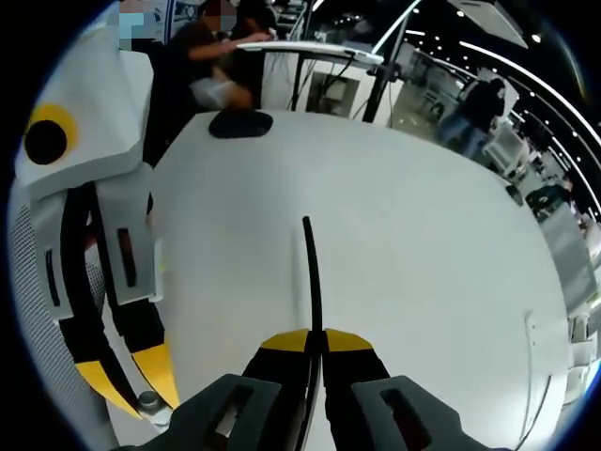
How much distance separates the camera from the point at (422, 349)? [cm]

That's 13.4 centimetres.

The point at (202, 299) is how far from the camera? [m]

Roughly 0.133 metres from the viewpoint.

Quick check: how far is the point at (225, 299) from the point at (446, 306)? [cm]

About 21.0 centimetres.

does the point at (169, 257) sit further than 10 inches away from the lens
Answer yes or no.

no

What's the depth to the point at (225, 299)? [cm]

13.8 centimetres or so.

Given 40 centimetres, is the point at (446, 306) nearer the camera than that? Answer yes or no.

yes

